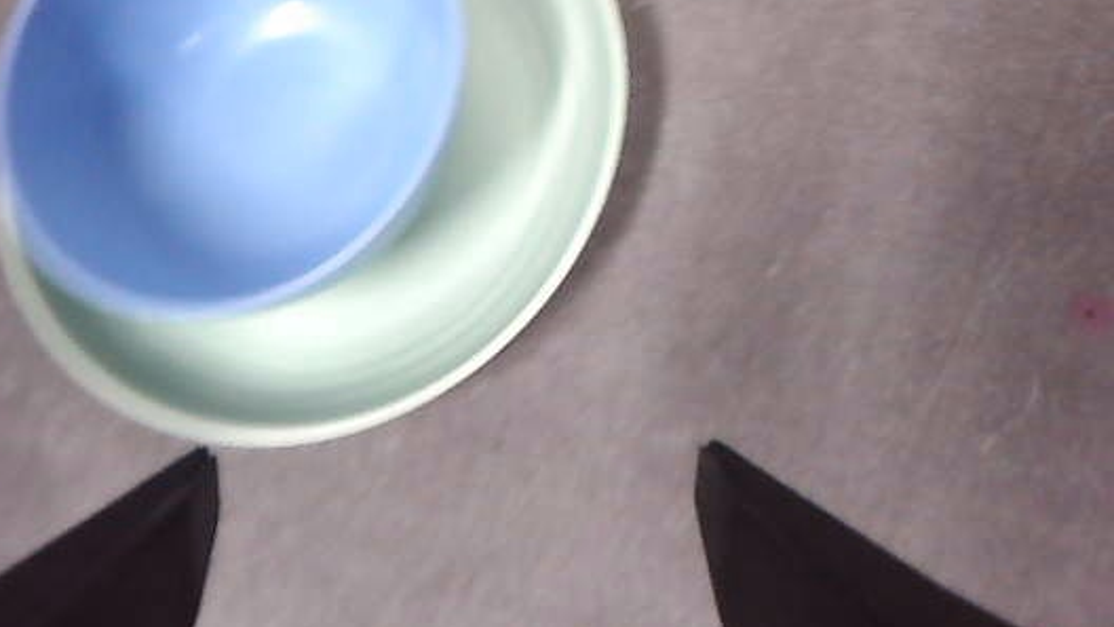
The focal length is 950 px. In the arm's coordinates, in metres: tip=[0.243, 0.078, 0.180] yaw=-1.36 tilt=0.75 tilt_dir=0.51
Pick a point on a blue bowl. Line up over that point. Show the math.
Blue bowl: at (224, 87)
Where the gripper would land: (601, 536)
Offset right in the image ≈ -0.121 m
Offset up in the image ≈ 0.148 m
Image right, in the arm's axes = (cos(yaw), sin(yaw)) = (cos(-1.36), sin(-1.36)) = (0.209, -0.978)
Image up, in the arm's axes = (-sin(yaw), cos(yaw)) = (0.978, 0.209)
Move = offset right × image right + offset up × image up = -0.121 × (0.209, -0.978) + 0.148 × (0.978, 0.209) = (0.119, 0.149) m
Goal = tip + move = (0.243, 0.078) + (0.119, 0.149) = (0.362, 0.227) m
Distance to move = √(0.119² + 0.149²) = 0.191 m
Lined up before moving (within 0.02 m)? 0.191 ≥ 0.02, so no
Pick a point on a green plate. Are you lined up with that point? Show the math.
Green plate: at (338, 362)
Where the gripper would land: (601, 536)
Offset right in the image ≈ -0.077 m
Offset up in the image ≈ 0.050 m
Image right, in the arm's axes = (cos(yaw), sin(yaw)) = (cos(-1.36), sin(-1.36)) = (0.209, -0.978)
Image up, in the arm's axes = (-sin(yaw), cos(yaw)) = (0.978, 0.209)
Move = offset right × image right + offset up × image up = -0.077 × (0.209, -0.978) + 0.050 × (0.978, 0.209) = (0.033, 0.086) m
Goal = tip + move = (0.243, 0.078) + (0.033, 0.086) = (0.276, 0.164) m
Distance to move = √(0.033² + 0.086²) = 0.092 m
Lined up (within 0.02 m)? 0.092 ≥ 0.02, so no
